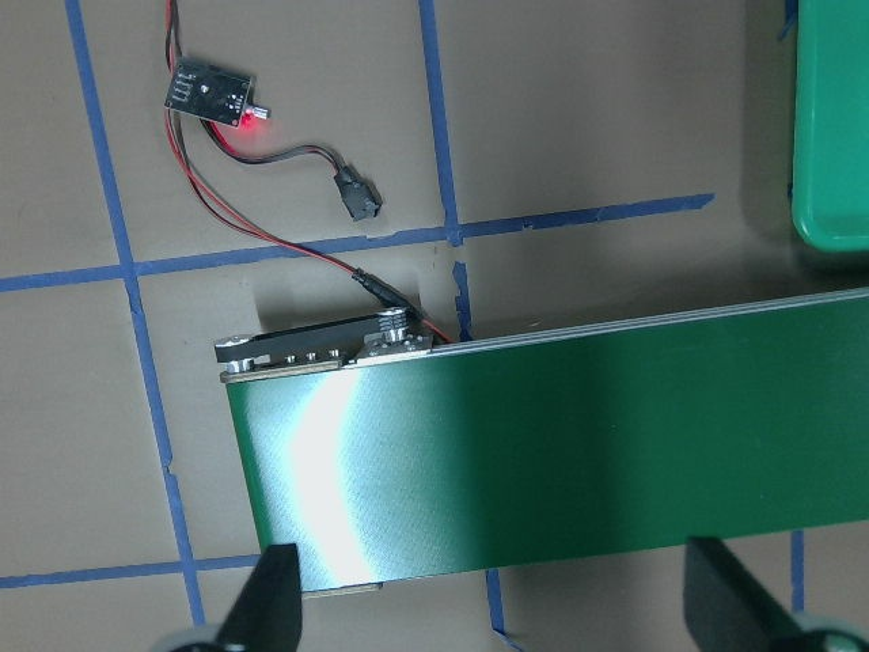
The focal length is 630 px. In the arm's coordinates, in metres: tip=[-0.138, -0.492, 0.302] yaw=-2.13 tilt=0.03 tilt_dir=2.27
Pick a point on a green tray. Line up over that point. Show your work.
Green tray: at (831, 141)
Spot straight below the gripper: (464, 366)
Offset right in the picture ≈ 0.257 m
Offset up in the picture ≈ 0.141 m
Picture right, in the arm's axes = (cos(yaw), sin(yaw)) = (cos(-2.13), sin(-2.13)) = (-0.531, -0.848)
Picture up, in the arm's axes = (-sin(yaw), cos(yaw)) = (0.848, -0.531)
Move = offset right * picture right + offset up * picture up = 0.257 * (-0.531, -0.848) + 0.141 * (0.848, -0.531) = (-0.017, -0.293) m
Target = tip + move = (-0.138, -0.492) + (-0.017, -0.293) = (-0.155, -0.785) m
Length of the move = sqrt((-0.017)^2 + (-0.293)^2) = 0.293 m
Lined up before the move (within 0.02 m)? 0.293 >= 0.02, so no
